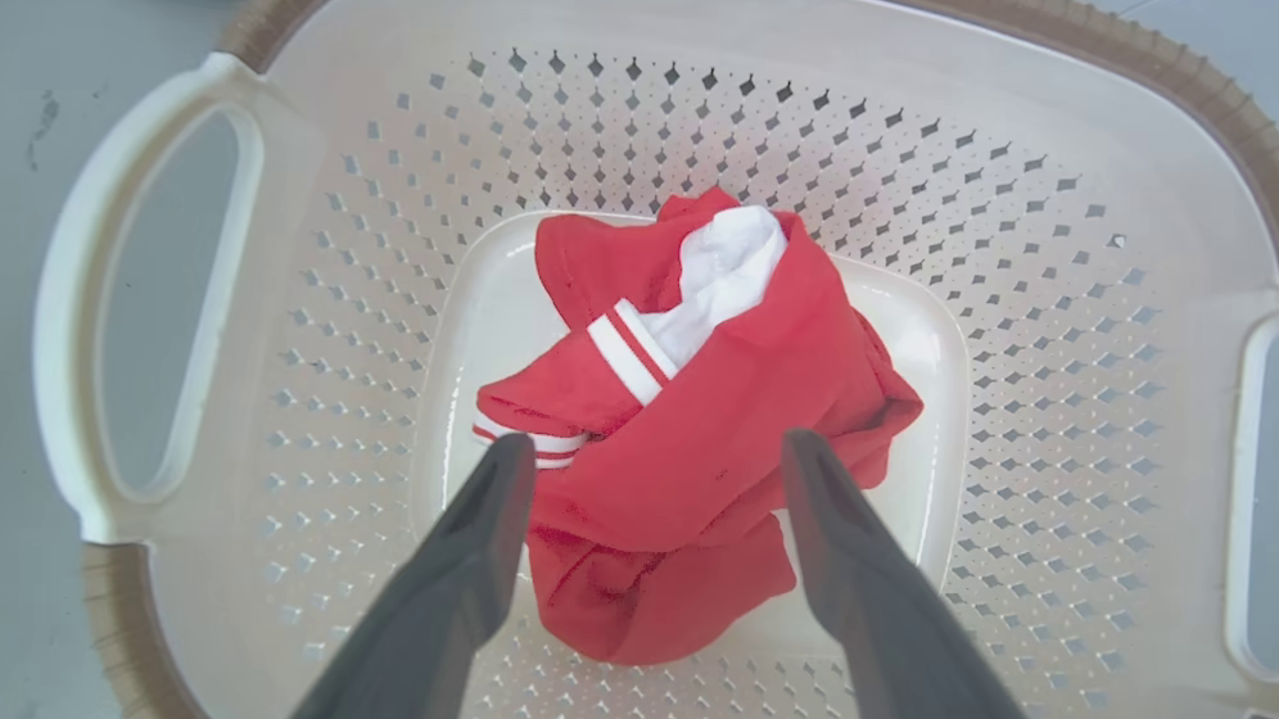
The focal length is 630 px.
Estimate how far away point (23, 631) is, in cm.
29.9
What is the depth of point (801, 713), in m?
0.233
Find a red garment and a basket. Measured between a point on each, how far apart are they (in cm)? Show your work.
Red garment: at (656, 546), depth ~ 23.6 cm
Basket: at (1044, 186), depth ~ 22.2 cm
Offset across the image ~ 19.1 cm
Depth offset = 23.6 - 22.2 = 1.4 cm
Total distance = sqrt(offset across the image**2 + depth offset**2) = sqrt(19.1**2 + 1.4**2) = 19.2 cm
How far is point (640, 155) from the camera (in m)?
0.260
